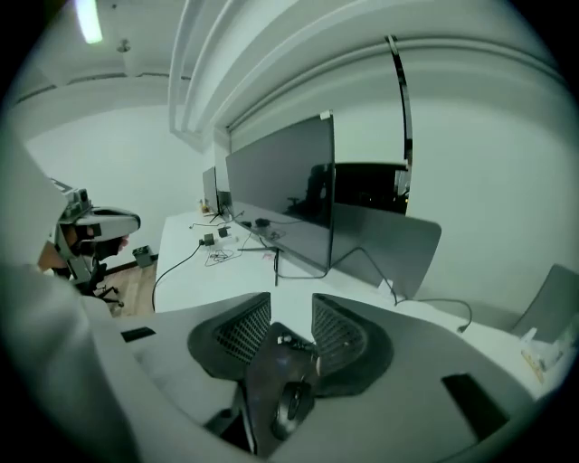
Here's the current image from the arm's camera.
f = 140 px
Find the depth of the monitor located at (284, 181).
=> 36 centimeters
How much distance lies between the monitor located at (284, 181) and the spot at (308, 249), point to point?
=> 20 centimeters
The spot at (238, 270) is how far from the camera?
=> 52 centimeters
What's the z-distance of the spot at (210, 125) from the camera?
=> 141 centimeters
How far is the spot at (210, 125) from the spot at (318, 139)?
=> 200 centimeters
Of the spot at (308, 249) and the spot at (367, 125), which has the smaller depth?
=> the spot at (308, 249)
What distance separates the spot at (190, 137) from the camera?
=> 176 centimeters
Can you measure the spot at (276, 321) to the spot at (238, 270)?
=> 28 centimeters
